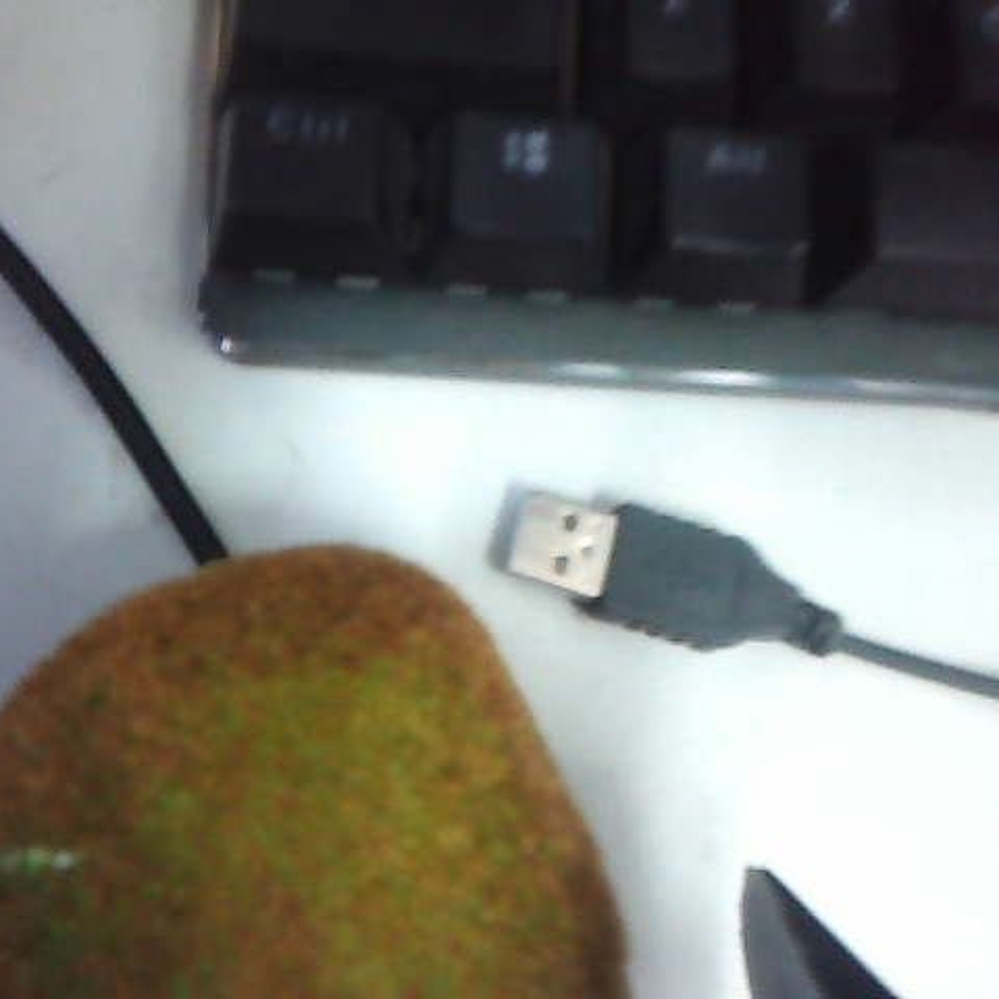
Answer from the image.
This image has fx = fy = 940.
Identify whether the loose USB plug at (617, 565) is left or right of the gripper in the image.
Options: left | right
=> right
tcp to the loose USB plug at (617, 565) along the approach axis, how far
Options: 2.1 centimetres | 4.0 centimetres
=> 4.0 centimetres
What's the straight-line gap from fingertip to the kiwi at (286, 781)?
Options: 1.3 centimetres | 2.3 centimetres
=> 2.3 centimetres
